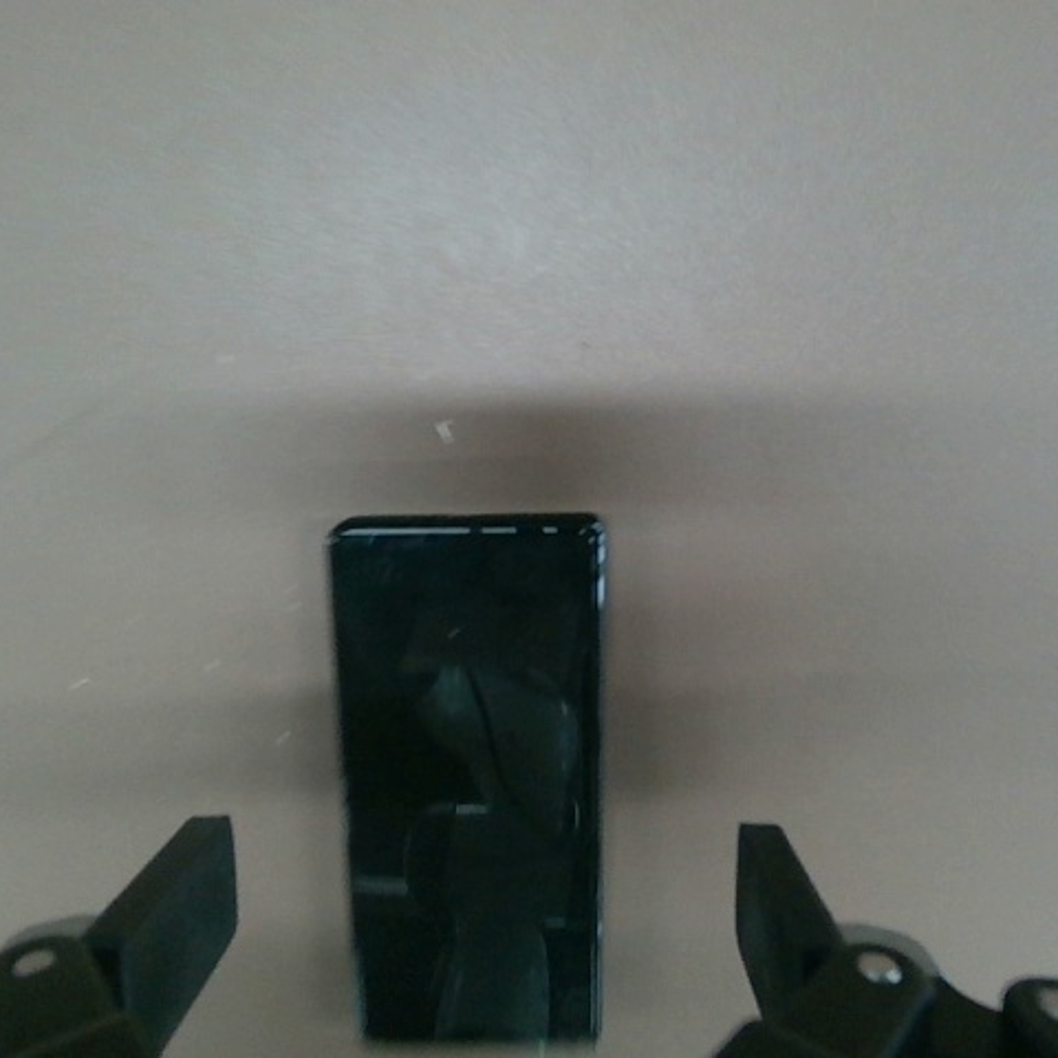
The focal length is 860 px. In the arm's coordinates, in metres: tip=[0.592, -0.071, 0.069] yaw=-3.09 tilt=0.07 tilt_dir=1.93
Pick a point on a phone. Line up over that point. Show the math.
Phone: at (468, 618)
Spot straight below the gripper: (500, 728)
Error right in the picture: about -0.008 m
Error up in the picture: about 0.028 m
Picture right, in the arm's axes = (cos(yaw), sin(yaw)) = (cos(-3.09), sin(-3.09)) = (-0.999, -0.052)
Picture up, in the arm's axes = (-sin(yaw), cos(yaw)) = (0.052, -0.999)
Move = error right * picture right + error up * picture up = -0.008 * (-0.999, -0.052) + 0.028 * (0.052, -0.999) = (0.009, -0.028) m
Target = tip + move = (0.592, -0.071) + (0.009, -0.028) = (0.601, -0.099) m
Length of the move = sqrt(0.009^2 + (-0.028)^2) = 0.029 m
Already lined up (within 0.02 m)? 0.029 >= 0.02, so no
